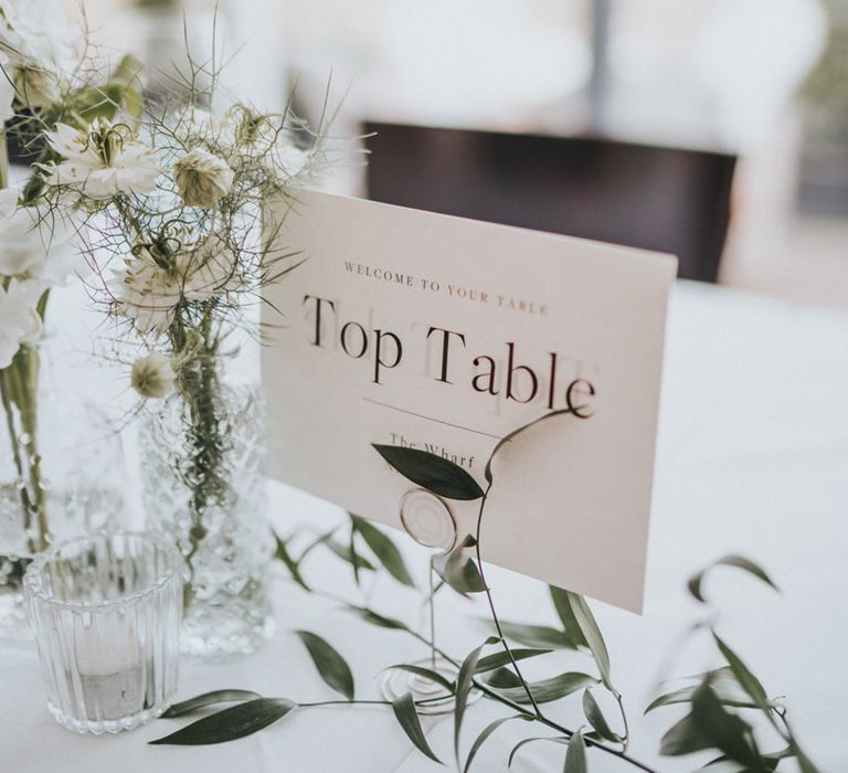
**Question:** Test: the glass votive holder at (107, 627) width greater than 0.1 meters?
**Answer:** no

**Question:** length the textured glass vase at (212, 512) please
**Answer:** 0.106 meters

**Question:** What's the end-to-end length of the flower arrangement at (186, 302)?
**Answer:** 0.228 meters

